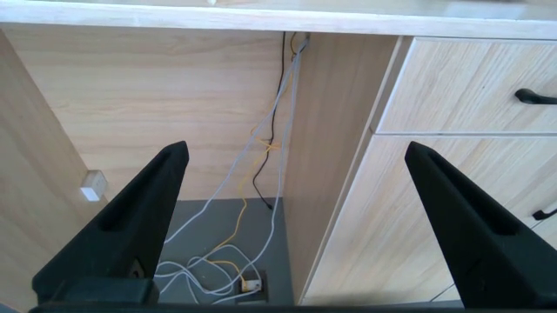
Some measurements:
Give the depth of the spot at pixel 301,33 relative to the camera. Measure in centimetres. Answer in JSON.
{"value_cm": 72.5}
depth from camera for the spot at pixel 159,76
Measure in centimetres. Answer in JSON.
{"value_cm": 82.3}
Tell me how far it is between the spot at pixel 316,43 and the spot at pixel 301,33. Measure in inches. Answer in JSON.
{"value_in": 4.4}
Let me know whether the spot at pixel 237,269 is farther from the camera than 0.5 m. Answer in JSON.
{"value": true}
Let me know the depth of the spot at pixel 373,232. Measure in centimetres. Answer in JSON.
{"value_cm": 55.7}
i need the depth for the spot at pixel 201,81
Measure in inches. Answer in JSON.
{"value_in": 33.1}
